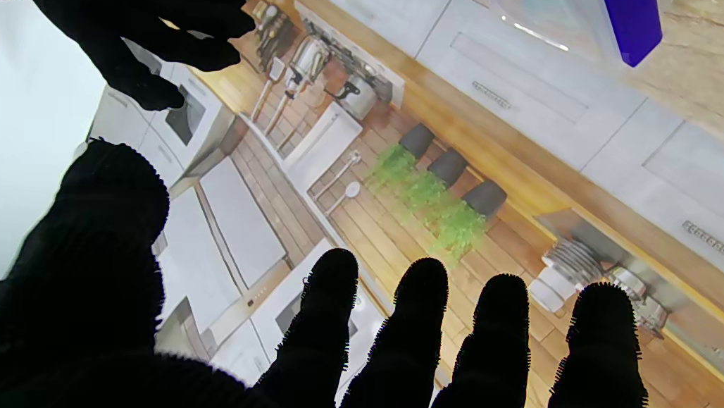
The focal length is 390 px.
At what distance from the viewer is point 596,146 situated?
1.646 ft

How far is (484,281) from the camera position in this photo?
52.8 cm

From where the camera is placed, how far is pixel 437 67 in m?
0.668

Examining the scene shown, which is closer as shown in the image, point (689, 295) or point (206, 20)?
point (206, 20)

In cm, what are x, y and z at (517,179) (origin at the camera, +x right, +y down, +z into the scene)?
(22.6, -3.6, 55.2)

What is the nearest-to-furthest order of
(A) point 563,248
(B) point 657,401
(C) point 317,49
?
(B) point 657,401 → (A) point 563,248 → (C) point 317,49

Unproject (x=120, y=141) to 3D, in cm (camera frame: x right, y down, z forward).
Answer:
(-72.5, -18.8, 117.9)

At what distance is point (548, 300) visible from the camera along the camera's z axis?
48.3cm

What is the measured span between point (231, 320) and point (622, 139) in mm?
711

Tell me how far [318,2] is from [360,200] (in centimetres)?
45.4

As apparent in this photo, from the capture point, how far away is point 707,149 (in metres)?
0.432

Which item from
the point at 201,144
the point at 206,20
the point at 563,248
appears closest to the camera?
the point at 206,20

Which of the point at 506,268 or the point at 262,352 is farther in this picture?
the point at 262,352

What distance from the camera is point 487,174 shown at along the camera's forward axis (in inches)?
22.80

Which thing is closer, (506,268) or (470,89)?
(506,268)

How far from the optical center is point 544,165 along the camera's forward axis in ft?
1.762

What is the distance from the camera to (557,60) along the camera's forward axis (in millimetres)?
545

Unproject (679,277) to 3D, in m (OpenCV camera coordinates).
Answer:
(0.364, 0.085, 0.425)

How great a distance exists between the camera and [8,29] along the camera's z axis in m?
0.974

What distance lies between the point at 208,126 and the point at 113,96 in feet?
1.428

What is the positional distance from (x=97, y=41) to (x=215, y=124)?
2.501 feet

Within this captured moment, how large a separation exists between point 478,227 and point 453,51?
1.007ft

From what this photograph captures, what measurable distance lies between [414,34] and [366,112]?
0.165 meters
